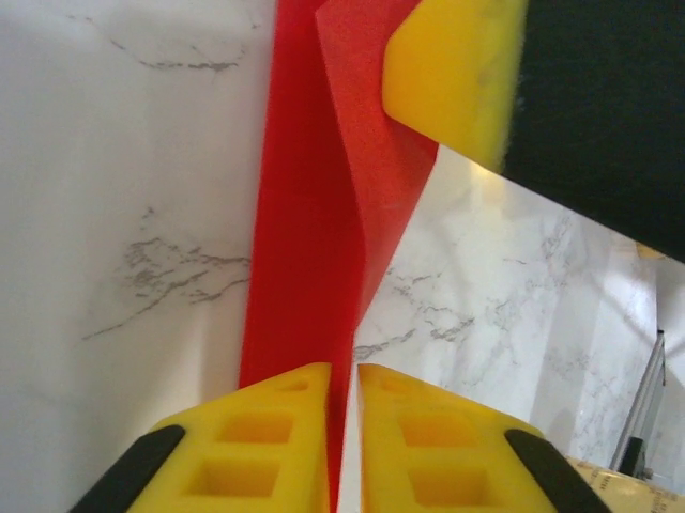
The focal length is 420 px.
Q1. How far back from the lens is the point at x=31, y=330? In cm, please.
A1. I'd estimate 6.0 centimeters.

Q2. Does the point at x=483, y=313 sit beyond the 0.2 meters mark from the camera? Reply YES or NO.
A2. NO

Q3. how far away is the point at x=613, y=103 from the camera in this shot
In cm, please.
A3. Around 5.1 centimeters.

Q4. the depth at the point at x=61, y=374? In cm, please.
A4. Roughly 6.2 centimeters.

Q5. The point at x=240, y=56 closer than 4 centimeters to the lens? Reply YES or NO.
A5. NO

